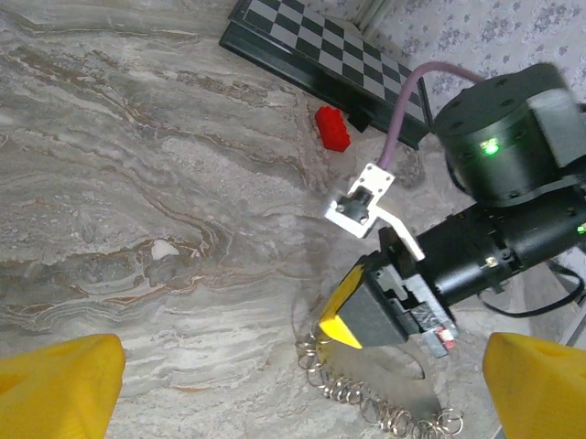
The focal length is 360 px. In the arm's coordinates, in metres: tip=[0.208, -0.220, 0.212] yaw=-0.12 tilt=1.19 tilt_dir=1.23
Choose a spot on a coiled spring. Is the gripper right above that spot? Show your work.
Coiled spring: pixel (396, 421)
Spot straight below the gripper: below the image
Error right in the image ≈ 0.195 m
Error up in the image ≈ 0.030 m
Image right, in the arm's axes = (cos(yaw), sin(yaw)) = (cos(-0.12), sin(-0.12)) = (0.993, -0.120)
Image up, in the arm's axes = (-sin(yaw), cos(yaw)) = (0.120, 0.993)
Move = error right × image right + error up × image up = 0.195 × (0.993, -0.120) + 0.030 × (0.120, 0.993) = (0.197, 0.006) m
New position = tip + move = (0.208, -0.220) + (0.197, 0.006) = (0.405, -0.214) m
Length of the move = √(0.197² + 0.006²) = 0.197 m
Lined up (within 0.02 m)? 0.197 ≥ 0.02, so no
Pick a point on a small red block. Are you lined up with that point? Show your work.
Small red block: pixel (334, 134)
Spot straight below the gripper: below the image
Error right in the image ≈ 0.135 m
Error up in the image ≈ 0.361 m
Image right, in the arm's axes = (cos(yaw), sin(yaw)) = (cos(-0.12), sin(-0.12)) = (0.993, -0.120)
Image up, in the arm's axes = (-sin(yaw), cos(yaw)) = (0.120, 0.993)
Move = error right × image right + error up × image up = 0.135 × (0.993, -0.120) + 0.361 × (0.120, 0.993) = (0.177, 0.342) m
New position = tip + move = (0.208, -0.220) + (0.177, 0.342) = (0.385, 0.122) m
Length of the move = √(0.177² + 0.342²) = 0.385 m
Lined up (within 0.02 m)? 0.385 ≥ 0.02, so no
